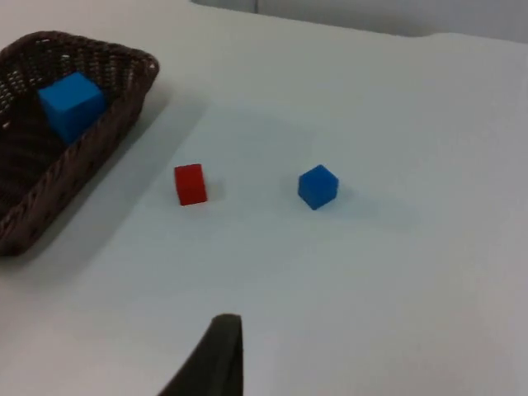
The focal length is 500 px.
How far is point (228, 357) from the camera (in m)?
0.093
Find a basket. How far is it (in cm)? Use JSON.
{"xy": [30, 168], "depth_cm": 54.7}
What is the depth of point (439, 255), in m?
0.464
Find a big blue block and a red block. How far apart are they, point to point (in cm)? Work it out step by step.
Big blue block: pixel (74, 102), depth ≈ 52.7 cm
Red block: pixel (190, 175), depth ≈ 50.2 cm
Offset across the image ≈ 14.5 cm
Depth offset = 52.7 - 50.2 = 2.5 cm
Straight-line distance = sqrt(offset across the image^2 + depth offset^2) = sqrt(14.5^2 + 2.5^2) = 14.7 cm
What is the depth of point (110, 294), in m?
0.451
